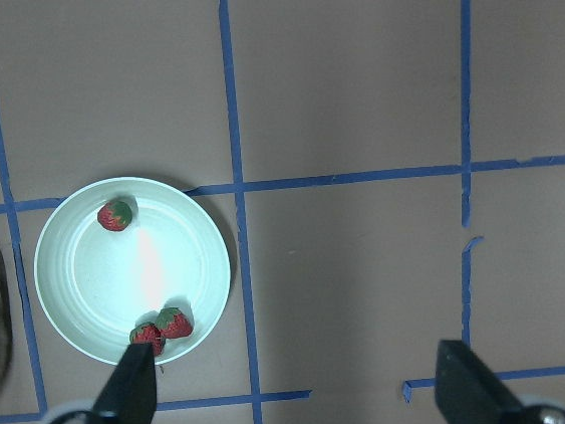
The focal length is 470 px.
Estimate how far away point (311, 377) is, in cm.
52.6
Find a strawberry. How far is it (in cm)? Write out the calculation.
Location: (171, 322)
Endpoints: (163, 309), (181, 337)
Span in pixels = sqrt((181 - 163)^2 + (337 - 309)^2) = 33 px
Physical span ≈ 3.4 cm
Depth = focal length * physical span / span in pixels = 470 * 3.4 / 33 = 48.4 cm
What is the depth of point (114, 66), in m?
0.464
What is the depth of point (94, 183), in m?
0.459
